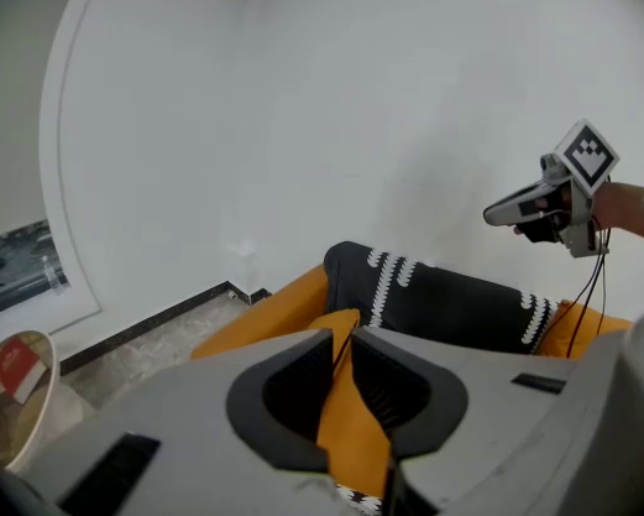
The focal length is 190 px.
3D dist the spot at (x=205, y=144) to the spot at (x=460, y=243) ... 130.7 cm
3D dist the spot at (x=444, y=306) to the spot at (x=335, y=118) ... 81.5 cm
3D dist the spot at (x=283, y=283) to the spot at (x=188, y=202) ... 71.3 cm
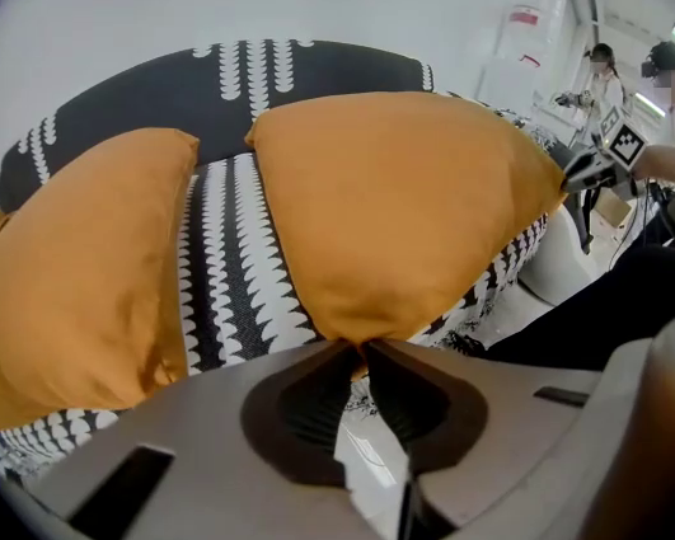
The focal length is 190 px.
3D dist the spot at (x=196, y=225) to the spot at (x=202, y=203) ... 6.0 cm
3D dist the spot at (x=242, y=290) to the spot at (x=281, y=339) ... 6.7 cm
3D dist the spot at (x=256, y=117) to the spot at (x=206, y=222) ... 32.3 cm
